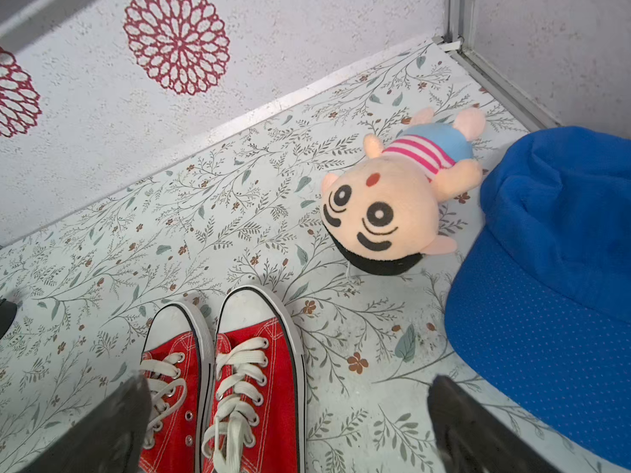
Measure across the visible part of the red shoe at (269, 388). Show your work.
True size ≈ 8.0 cm
Edges: (215, 388), (304, 388)
Size in the image = 304 − 215 = 89 px
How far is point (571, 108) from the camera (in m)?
0.362
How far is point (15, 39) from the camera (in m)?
0.483
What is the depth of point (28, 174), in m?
0.651
